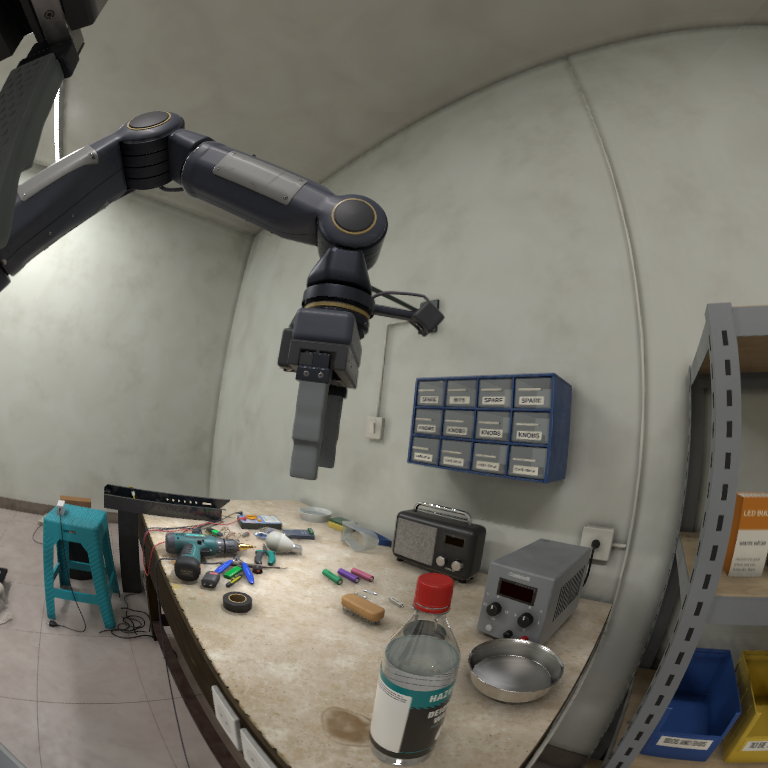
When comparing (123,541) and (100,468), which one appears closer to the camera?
(123,541)

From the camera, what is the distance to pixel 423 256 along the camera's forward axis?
1264mm

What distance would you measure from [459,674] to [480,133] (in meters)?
1.708

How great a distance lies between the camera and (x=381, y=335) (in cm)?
135.2

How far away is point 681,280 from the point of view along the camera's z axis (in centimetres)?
61.0

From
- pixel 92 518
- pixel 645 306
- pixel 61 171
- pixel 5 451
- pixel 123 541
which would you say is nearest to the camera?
pixel 61 171

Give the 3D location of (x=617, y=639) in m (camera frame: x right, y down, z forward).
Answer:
(0.578, 0.632, 0.549)

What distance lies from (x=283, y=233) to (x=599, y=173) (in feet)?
3.367

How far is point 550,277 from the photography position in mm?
886

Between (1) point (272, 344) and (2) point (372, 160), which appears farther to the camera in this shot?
(1) point (272, 344)

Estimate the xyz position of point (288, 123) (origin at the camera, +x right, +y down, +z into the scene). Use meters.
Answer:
(-0.538, -1.466, 1.511)

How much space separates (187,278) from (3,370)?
168.9cm

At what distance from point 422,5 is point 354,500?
203.5 cm

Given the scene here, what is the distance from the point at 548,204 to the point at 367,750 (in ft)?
4.300

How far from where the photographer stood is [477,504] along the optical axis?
933mm

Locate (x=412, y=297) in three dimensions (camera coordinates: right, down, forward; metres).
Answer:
(0.107, -0.324, 1.268)

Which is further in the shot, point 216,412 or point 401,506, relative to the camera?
point 216,412

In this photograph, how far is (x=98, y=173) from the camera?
0.810ft

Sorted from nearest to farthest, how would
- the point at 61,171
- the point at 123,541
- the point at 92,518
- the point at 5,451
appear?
the point at 61,171
the point at 92,518
the point at 123,541
the point at 5,451

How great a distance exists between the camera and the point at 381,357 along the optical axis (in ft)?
4.360

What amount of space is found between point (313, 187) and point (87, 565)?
1860 millimetres

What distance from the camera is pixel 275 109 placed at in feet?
4.583

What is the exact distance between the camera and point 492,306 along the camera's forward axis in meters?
1.015
